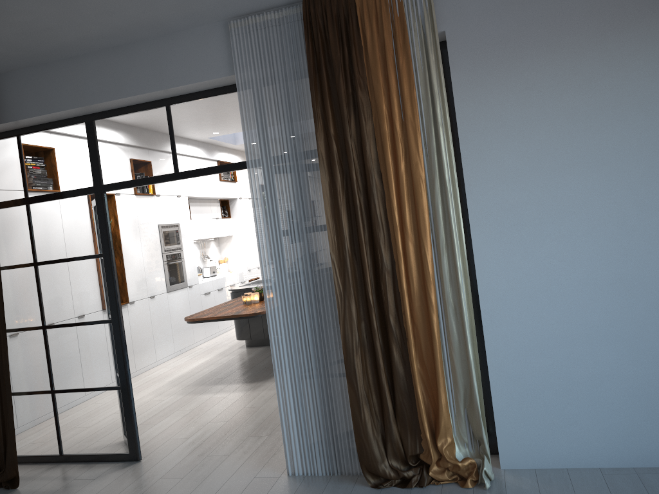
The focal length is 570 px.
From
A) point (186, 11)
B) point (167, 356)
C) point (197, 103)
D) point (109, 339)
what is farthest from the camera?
point (167, 356)

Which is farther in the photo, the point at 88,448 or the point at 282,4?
the point at 88,448

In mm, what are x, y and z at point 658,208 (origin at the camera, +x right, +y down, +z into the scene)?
(1853, -131, 3212)

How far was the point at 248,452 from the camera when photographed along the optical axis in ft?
14.1

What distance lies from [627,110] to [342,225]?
1.75 metres

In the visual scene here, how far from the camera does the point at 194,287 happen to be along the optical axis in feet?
30.0

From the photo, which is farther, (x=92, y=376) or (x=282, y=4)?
(x=92, y=376)

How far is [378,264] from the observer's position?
3.52 meters

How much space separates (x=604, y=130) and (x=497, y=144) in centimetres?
59

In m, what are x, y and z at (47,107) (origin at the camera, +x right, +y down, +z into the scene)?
(-2.09, -0.93, 4.23)

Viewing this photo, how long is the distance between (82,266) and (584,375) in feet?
12.0

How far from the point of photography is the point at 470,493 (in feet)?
10.6

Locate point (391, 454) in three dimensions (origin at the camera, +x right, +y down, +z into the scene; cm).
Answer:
(38, 135, 347)

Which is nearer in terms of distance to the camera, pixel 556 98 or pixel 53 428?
pixel 556 98

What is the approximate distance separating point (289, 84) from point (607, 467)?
3.02 meters

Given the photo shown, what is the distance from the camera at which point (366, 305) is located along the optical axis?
11.6 feet

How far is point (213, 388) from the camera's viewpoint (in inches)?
248

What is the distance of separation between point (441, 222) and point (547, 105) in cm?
92

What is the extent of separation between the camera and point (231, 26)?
3782mm

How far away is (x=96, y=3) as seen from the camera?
3.33m

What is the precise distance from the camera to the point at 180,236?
8896 mm

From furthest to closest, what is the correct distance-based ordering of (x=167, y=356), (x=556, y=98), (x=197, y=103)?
(x=167, y=356) → (x=197, y=103) → (x=556, y=98)

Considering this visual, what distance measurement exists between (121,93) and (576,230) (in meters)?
3.16
